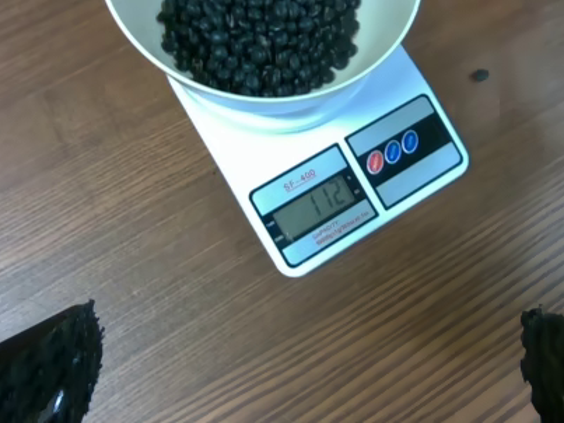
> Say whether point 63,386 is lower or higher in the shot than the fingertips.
lower
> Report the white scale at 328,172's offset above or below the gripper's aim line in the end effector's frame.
0.059 m down
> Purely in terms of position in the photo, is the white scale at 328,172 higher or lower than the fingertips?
higher
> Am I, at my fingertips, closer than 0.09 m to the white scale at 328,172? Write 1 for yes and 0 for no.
0
